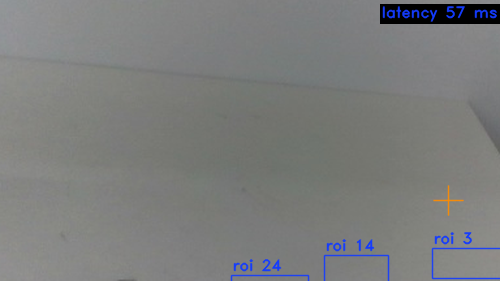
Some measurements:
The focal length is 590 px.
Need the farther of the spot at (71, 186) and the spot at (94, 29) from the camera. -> spot at (94, 29)
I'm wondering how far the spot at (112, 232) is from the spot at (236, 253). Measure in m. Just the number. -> 0.083
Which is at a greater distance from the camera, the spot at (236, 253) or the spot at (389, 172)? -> spot at (389, 172)
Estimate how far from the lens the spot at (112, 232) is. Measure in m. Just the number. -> 0.397
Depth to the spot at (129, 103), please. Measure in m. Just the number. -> 0.581
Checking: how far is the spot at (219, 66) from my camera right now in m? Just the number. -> 0.653
